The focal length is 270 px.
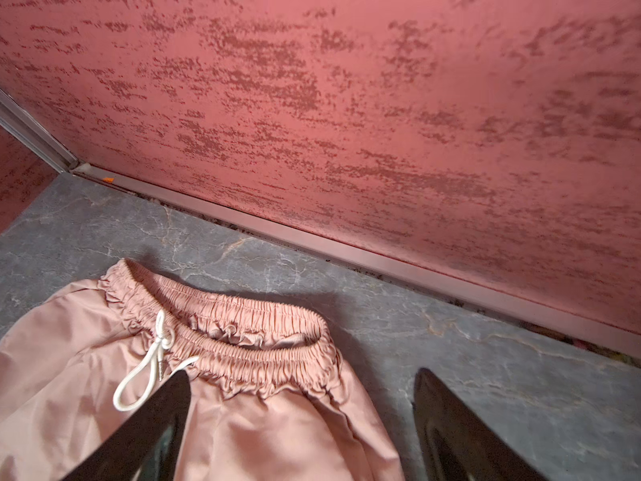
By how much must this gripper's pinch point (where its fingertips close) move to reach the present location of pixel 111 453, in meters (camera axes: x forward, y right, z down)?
(-0.037, -0.038, -0.003)

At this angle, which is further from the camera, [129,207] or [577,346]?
[129,207]

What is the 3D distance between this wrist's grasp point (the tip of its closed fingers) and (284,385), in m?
0.18

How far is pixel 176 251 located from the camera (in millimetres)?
363

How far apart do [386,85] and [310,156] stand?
0.300 ft

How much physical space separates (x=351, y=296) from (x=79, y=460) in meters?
0.30

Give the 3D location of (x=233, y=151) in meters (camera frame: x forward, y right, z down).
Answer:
(0.280, -0.094, -0.090)

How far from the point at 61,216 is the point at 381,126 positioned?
537mm

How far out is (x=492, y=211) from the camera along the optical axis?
0.22m

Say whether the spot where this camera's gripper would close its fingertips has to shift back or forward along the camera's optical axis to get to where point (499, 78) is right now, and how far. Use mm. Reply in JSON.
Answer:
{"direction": "forward", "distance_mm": 46}

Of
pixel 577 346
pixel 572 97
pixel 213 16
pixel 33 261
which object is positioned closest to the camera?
pixel 572 97

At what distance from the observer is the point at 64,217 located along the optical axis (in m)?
0.42

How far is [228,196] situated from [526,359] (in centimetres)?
37.5

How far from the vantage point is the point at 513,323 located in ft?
0.91

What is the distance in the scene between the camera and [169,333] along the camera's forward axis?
28.3cm

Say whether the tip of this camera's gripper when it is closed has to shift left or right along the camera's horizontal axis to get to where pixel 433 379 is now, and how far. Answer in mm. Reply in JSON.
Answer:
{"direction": "right", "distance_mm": 44}

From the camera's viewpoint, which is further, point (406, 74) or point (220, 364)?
point (220, 364)

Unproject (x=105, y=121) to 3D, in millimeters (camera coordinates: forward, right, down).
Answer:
(337, -292, -151)

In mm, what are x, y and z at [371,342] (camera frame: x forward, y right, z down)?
(283, 50, 96)

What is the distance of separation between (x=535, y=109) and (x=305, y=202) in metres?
0.21

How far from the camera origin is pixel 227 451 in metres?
0.23

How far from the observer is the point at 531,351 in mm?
264

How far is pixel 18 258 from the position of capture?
388mm

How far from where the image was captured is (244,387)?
0.844 feet

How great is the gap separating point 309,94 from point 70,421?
366mm

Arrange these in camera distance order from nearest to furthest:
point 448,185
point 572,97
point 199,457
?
point 572,97 < point 448,185 < point 199,457
